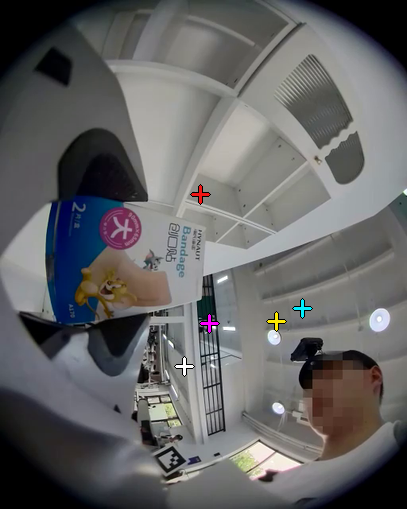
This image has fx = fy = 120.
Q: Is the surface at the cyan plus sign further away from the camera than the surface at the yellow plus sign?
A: no
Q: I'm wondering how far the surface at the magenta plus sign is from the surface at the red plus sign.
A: 4.70 metres
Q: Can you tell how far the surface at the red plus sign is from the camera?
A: 0.52 metres
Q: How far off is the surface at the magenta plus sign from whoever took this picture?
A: 4.26 metres
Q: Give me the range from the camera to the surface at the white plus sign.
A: 3.43 metres
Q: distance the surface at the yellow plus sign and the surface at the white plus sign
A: 4.14 metres
